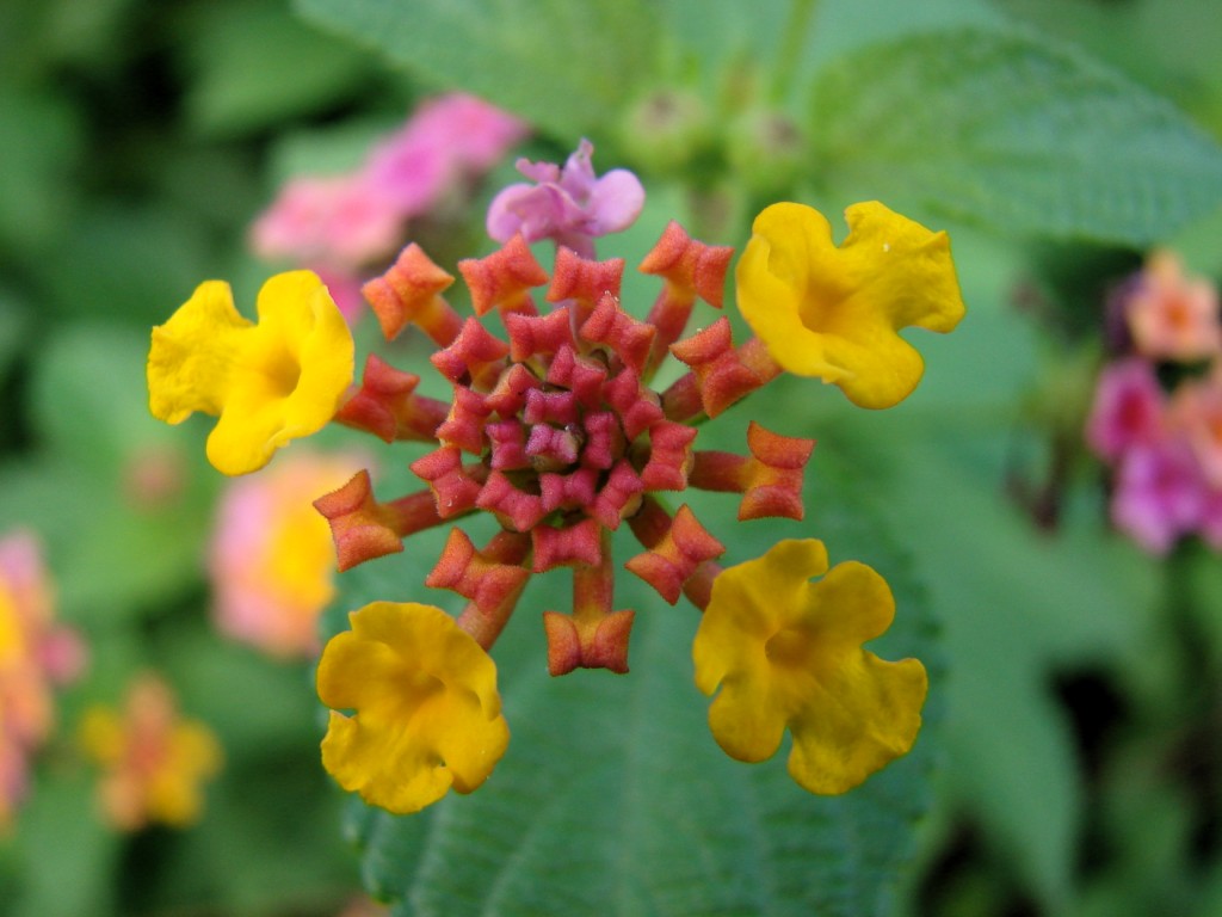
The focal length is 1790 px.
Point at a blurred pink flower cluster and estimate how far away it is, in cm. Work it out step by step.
Location: (383, 194)
Opposite edges: (270, 259), (505, 112)
Size in the image = sqrt((505 - 270)^2 + (259 - 112)^2) = 277 px
True size ≈ 1.8 cm
Distance from the camera = focal length * true size / size in the image = 1790 * 1.8 / 277 = 11.6 cm
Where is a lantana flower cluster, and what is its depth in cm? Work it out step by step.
Location: (588, 466)
Opposite edges: (154, 411), (900, 399)
Size in the image = sqrt((900 - 154)^2 + (411 - 399)^2) = 746 px
True size ≈ 2.8 cm
Distance from the camera = focal length * true size / size in the image = 1790 * 2.8 / 746 = 6.7 cm
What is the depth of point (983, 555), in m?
0.113
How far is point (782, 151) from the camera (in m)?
0.086
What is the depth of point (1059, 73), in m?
0.081
